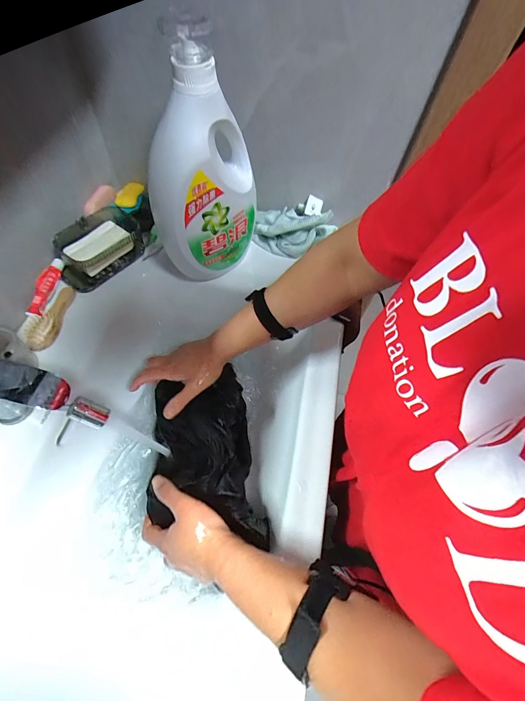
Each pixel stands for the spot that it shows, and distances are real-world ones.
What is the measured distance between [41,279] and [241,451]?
0.43 meters

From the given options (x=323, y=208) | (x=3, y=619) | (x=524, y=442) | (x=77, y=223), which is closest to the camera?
(x=524, y=442)

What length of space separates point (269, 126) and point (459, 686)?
71.1 cm

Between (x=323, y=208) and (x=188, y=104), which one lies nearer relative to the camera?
(x=188, y=104)

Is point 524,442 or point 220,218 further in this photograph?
point 220,218

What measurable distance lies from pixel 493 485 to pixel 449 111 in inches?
20.97

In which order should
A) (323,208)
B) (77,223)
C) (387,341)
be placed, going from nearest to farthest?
(387,341), (77,223), (323,208)

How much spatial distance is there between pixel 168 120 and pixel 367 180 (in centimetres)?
37.0

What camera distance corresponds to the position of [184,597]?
451 millimetres

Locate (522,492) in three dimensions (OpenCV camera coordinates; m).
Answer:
(0.111, 0.060, 0.139)

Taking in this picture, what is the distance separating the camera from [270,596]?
276 mm

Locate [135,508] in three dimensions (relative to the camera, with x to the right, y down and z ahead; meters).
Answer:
(-0.196, 0.243, 0.505)

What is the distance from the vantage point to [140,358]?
0.62 meters

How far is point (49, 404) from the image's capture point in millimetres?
349

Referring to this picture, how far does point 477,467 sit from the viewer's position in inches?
6.27

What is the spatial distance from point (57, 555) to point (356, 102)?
80.2cm

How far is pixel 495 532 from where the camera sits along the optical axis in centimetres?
14.4

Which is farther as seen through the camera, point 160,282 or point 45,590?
point 160,282

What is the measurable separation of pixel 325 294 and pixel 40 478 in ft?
1.55

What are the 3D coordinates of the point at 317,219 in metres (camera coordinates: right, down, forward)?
(0.099, -0.234, 0.583)

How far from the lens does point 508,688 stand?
147 mm

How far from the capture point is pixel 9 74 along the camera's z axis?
0.44 meters

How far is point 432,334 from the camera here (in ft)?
0.68
